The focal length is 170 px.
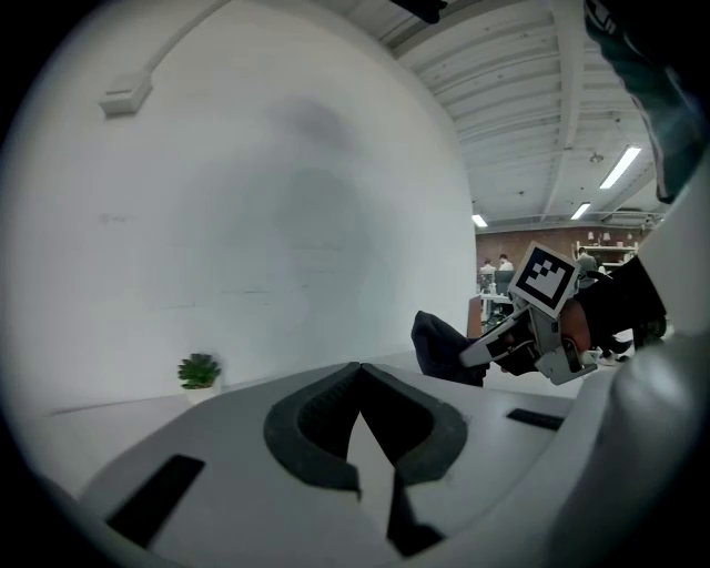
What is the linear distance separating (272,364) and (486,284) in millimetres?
3551

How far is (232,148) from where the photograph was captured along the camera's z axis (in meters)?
0.23

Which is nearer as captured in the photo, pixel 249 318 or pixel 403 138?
pixel 249 318

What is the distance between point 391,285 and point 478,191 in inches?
142.64

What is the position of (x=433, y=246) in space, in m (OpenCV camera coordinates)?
(0.350, -0.156, 0.717)

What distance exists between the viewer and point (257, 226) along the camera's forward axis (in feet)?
0.92

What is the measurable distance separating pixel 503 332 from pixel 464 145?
100.13 inches

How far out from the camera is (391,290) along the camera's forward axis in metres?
0.53

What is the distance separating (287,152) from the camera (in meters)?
0.30

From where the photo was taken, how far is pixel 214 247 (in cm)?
23.5

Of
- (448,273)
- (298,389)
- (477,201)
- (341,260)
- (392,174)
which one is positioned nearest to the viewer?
(298,389)

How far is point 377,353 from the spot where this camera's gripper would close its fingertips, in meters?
0.43

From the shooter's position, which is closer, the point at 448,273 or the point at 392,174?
the point at 392,174

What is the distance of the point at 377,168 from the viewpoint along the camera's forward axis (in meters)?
0.48

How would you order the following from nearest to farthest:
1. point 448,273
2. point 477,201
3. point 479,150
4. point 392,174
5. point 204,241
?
point 204,241 < point 392,174 < point 448,273 < point 479,150 < point 477,201

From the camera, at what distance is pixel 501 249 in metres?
3.58

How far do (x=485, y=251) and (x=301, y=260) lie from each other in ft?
16.88

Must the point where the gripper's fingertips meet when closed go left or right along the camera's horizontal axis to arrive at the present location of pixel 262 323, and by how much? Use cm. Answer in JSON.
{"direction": "left", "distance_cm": 18.8}

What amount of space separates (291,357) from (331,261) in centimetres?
23.4

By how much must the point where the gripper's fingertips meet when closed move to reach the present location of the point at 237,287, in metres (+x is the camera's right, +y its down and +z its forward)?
(-0.220, -0.041, 0.153)

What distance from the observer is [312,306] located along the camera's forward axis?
0.36 meters

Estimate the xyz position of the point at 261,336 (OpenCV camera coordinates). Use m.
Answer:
(-0.184, 0.108, 0.289)

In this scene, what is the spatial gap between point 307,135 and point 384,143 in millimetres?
313

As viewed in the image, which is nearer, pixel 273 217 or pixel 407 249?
pixel 273 217

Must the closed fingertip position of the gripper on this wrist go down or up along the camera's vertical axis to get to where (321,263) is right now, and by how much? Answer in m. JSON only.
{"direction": "up", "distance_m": 0.093}

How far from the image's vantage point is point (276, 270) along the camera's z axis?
1.013 feet

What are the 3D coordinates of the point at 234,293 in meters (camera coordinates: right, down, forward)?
(-0.217, 0.022, 0.260)
